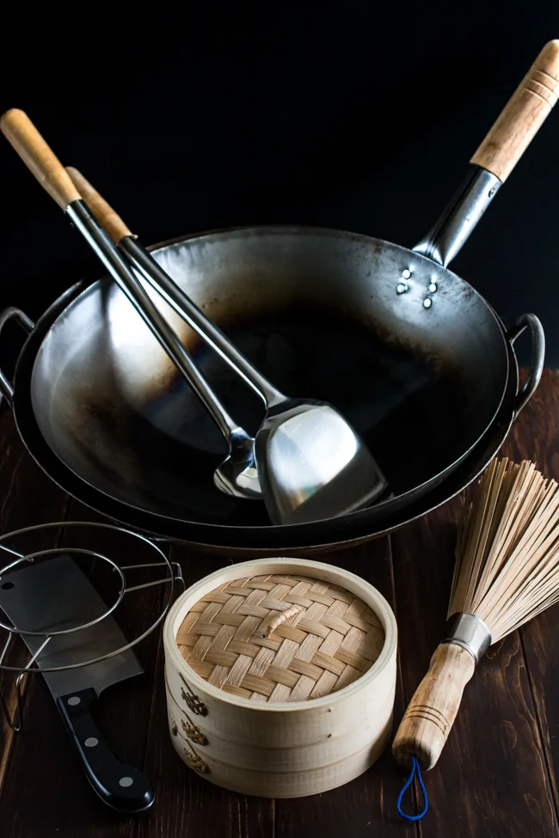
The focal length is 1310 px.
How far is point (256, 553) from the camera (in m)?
0.91
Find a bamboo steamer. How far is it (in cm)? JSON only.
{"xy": [280, 675], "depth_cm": 82.5}
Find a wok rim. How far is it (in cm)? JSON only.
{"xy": [215, 527], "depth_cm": 89.7}
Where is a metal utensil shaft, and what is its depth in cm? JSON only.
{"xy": [149, 312], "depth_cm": 107.0}
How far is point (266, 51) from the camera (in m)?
1.14
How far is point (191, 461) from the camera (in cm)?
107.3
